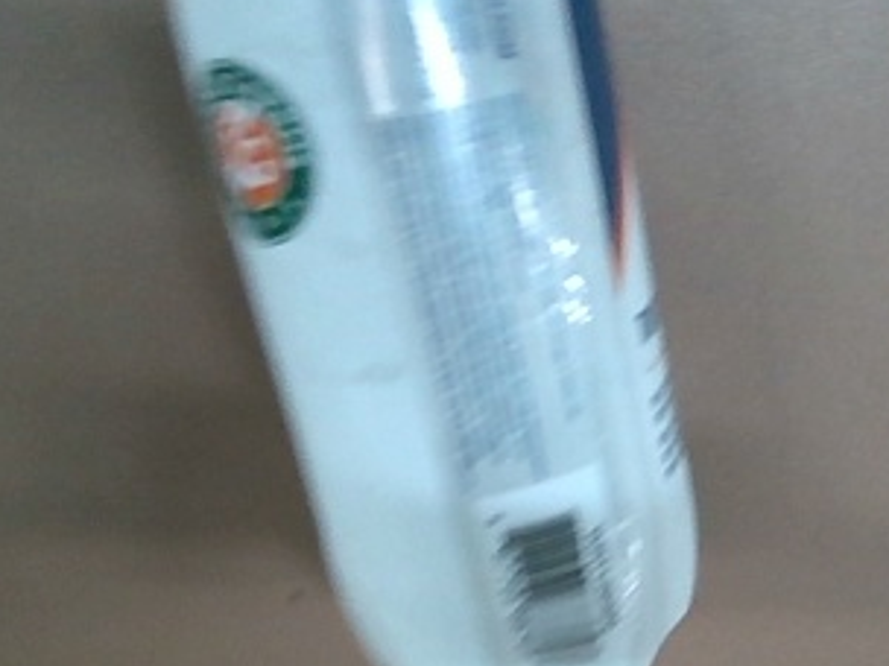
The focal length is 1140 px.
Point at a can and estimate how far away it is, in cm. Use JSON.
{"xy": [413, 211], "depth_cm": 17.0}
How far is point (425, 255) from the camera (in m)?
0.172
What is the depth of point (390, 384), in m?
0.180
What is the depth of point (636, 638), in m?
0.204
